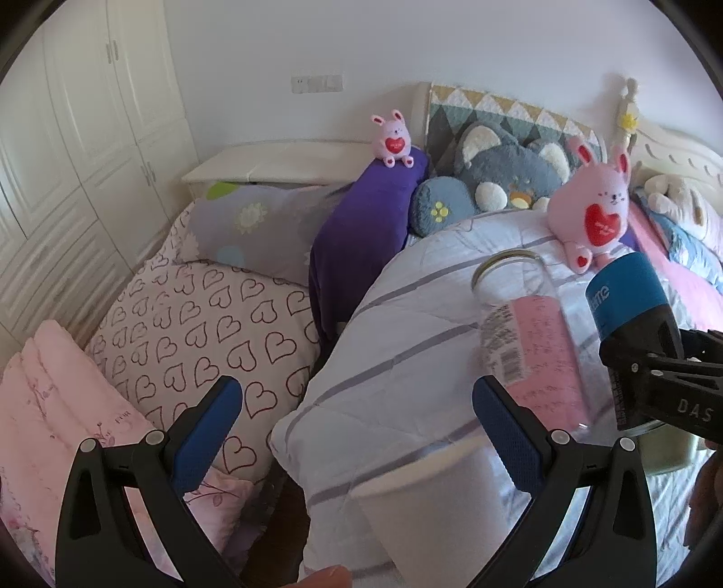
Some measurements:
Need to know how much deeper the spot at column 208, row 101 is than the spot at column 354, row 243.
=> 59 cm.
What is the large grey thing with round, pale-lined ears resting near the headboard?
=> It is a plush toy animal.
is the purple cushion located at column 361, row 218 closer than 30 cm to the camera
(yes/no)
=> No.
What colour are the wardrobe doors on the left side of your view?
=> White
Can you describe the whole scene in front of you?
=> I'm looking at a bedroom with beds covered in patterned bedding, pillows and several plush toys, with white wardrobes along the left wall. Close to my gripper are a pale cup, a clear jar with a pink label and a dark container with a blue top.
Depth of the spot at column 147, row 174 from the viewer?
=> 115 cm.
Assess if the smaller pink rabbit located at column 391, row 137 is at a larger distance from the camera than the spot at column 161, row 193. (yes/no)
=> No.
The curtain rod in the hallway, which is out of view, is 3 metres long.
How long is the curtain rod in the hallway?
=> The curtain rod in the hallway is 3 metres long.
